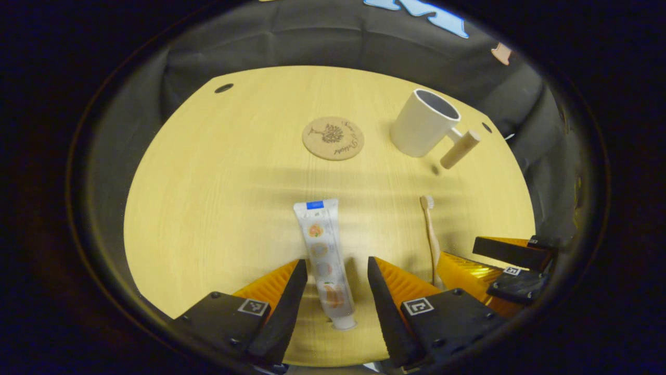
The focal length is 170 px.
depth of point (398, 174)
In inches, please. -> 8.5
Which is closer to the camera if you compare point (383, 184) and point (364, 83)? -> point (383, 184)
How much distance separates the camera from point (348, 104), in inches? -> 10.5
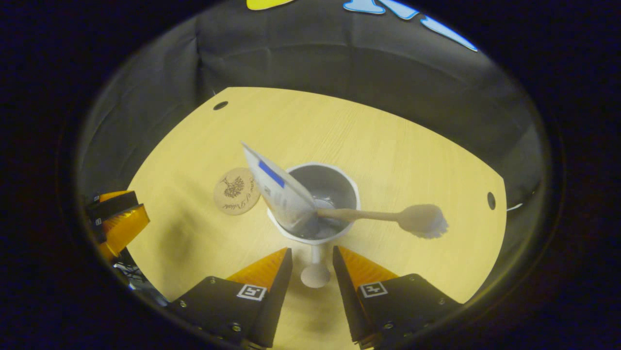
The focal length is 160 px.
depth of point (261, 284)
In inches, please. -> 2.9
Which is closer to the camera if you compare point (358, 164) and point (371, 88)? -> point (358, 164)
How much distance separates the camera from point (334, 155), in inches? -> 10.7
